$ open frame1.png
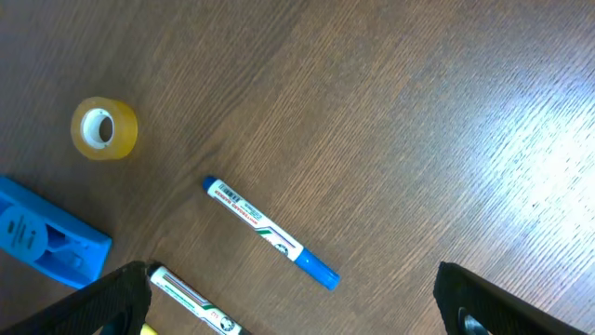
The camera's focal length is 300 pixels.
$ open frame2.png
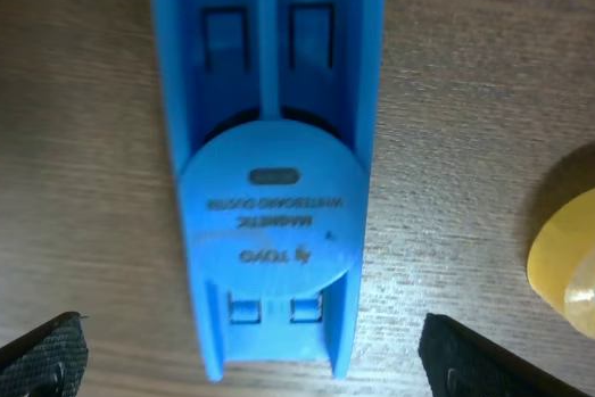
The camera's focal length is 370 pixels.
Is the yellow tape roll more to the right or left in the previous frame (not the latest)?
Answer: left
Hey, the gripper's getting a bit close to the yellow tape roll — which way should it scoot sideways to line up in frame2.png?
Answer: right
